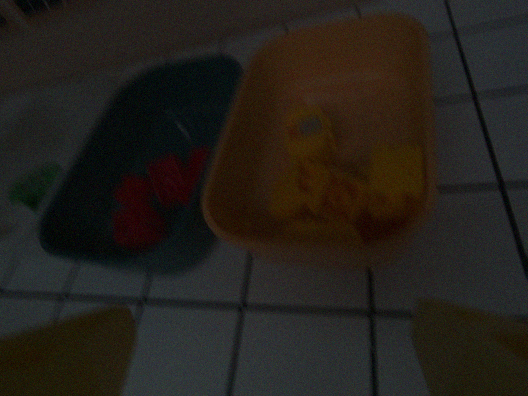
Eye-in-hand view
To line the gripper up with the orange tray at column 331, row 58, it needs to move 6.8 cm to the right.
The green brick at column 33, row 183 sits 33.7 cm from the camera.
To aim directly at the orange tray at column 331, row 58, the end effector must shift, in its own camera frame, up.
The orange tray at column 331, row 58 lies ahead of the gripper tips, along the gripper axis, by 30.8 cm.
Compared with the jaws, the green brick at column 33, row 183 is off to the left.
